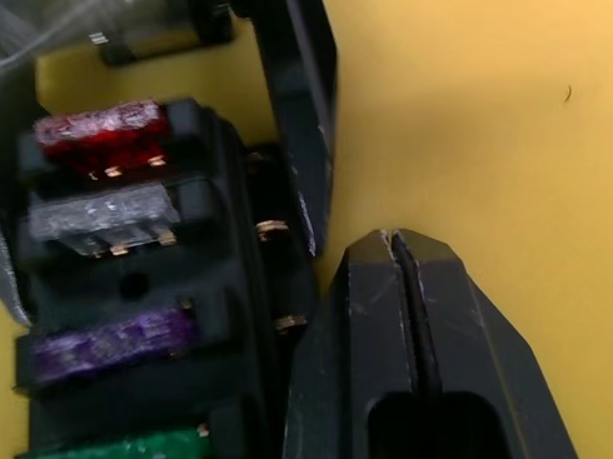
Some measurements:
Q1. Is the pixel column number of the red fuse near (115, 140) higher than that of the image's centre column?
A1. No

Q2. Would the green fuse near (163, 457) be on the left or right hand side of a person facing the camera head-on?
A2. Right

